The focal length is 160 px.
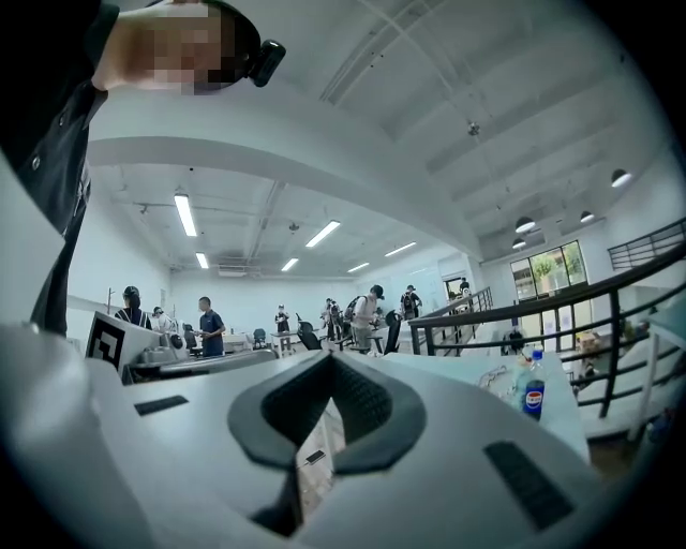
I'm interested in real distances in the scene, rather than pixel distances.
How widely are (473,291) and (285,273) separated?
20.960 feet

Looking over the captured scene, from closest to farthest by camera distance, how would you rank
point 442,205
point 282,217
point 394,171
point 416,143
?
point 394,171
point 416,143
point 442,205
point 282,217

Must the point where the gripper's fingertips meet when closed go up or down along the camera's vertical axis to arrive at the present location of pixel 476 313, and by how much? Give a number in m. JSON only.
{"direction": "down", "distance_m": 0.223}

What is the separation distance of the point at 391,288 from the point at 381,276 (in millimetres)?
655

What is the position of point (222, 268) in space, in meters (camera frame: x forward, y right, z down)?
(4.919, -3.932, -0.203)

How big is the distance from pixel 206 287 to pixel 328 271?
14.913 feet

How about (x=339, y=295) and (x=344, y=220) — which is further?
(x=339, y=295)

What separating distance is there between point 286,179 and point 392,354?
5.441 feet

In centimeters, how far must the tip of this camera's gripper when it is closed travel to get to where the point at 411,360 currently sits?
126.8

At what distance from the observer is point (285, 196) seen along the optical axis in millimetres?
3031

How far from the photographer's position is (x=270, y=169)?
3.130 feet

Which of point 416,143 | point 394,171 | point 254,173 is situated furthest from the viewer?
point 416,143

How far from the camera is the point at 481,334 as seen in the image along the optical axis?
8.797 ft

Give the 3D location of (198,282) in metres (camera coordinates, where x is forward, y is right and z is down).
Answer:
(4.668, -4.812, 0.280)

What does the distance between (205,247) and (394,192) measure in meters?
5.287

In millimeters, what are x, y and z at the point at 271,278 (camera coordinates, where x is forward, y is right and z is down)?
(5916, -2472, 143)

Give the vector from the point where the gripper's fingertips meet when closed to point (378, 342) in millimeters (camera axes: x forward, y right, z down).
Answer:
(2120, 618, 940)

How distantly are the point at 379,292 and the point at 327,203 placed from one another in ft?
7.342

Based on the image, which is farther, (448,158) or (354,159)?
(448,158)

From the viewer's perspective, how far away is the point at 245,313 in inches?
208.03

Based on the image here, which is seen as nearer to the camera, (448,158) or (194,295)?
(448,158)

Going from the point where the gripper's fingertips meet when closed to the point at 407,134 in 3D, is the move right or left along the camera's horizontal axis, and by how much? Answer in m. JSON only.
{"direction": "right", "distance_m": 1.086}

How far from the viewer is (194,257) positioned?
179.60 inches

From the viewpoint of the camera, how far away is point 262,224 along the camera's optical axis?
3.609m

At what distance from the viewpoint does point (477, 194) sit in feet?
11.069

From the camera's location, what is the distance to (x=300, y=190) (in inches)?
116.07

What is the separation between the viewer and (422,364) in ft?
3.181
